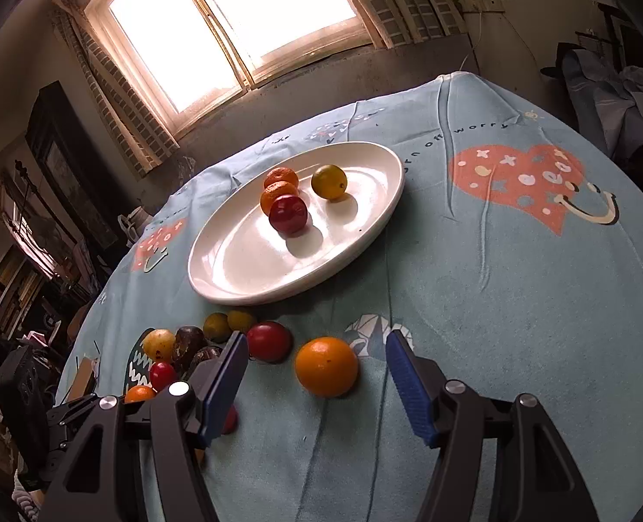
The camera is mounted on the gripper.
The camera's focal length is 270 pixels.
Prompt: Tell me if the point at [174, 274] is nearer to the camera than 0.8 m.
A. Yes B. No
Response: A. Yes

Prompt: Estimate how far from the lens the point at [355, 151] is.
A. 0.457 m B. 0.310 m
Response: B. 0.310 m

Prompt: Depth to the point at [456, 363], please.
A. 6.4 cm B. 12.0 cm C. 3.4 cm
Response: B. 12.0 cm

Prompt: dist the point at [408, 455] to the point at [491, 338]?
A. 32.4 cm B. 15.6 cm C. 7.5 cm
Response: C. 7.5 cm

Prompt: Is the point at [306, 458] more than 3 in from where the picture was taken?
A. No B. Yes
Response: B. Yes

